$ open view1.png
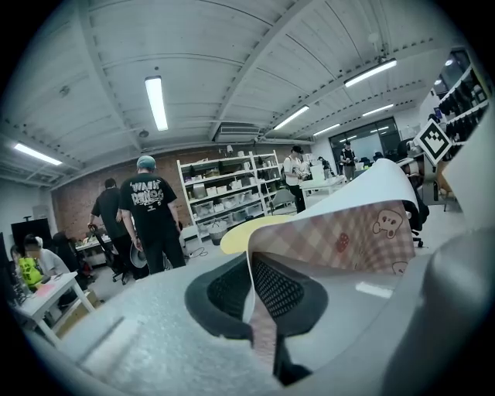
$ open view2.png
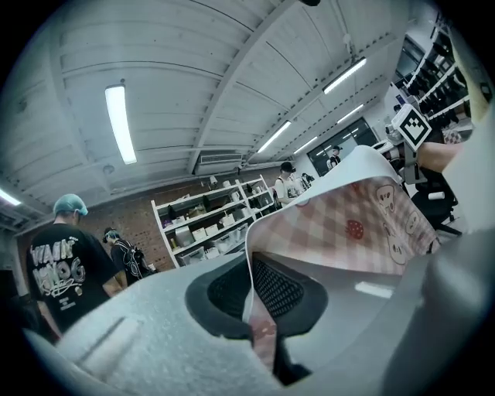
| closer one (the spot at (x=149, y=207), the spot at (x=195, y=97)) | The spot at (x=195, y=97) |
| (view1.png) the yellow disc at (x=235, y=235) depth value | 85 centimeters |
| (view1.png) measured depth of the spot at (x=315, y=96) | 210 centimeters |
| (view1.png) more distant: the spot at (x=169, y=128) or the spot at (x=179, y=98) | The spot at (x=169, y=128) |
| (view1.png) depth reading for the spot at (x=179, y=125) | 234 centimeters |
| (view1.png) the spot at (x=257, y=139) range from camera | 355 centimeters |
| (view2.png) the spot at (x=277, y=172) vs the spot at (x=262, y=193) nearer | The spot at (x=262, y=193) |
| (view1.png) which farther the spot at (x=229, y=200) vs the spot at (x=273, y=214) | The spot at (x=229, y=200) |
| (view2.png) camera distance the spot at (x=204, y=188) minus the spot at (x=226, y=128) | 83 centimeters |
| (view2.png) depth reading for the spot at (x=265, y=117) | 239 centimeters |
